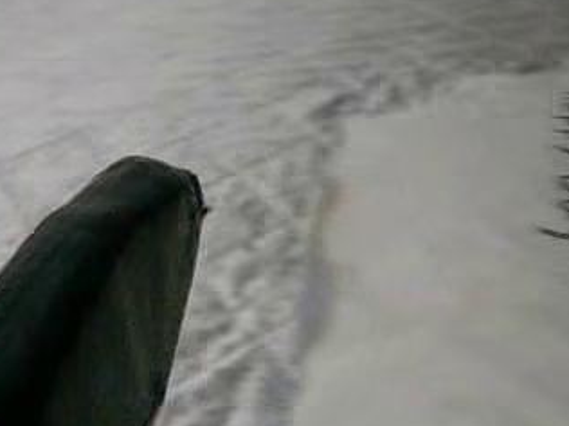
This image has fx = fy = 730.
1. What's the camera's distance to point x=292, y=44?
Around 0.900 metres.
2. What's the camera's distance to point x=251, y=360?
Around 0.554 metres.
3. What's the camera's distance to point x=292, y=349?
Around 0.556 metres.
